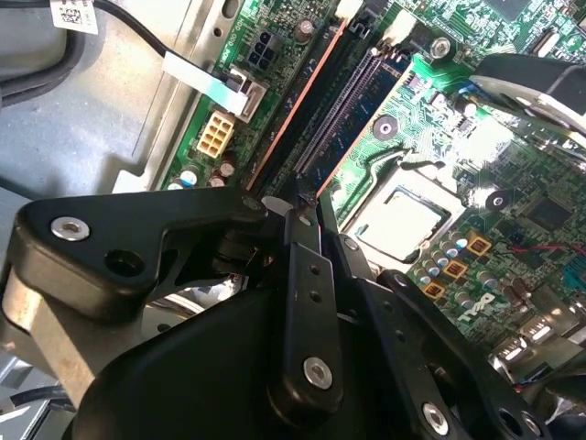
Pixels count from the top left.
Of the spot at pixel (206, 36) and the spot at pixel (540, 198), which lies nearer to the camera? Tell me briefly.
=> Should be the spot at pixel (206, 36).
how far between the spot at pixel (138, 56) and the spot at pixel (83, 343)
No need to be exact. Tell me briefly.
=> The distance is about 6 inches.
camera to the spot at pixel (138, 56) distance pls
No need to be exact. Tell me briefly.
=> Estimated at 7 inches.
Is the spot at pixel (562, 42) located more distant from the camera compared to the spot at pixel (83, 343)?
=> yes
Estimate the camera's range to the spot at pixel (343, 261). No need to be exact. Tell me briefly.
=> Depth: 5 inches.
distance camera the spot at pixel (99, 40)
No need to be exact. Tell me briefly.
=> 7 inches or so.
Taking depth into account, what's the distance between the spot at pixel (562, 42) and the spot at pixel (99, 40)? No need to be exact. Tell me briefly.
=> Around 8 inches, point to point.
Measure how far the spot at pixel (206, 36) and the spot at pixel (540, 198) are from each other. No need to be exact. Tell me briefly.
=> I get 7 inches.
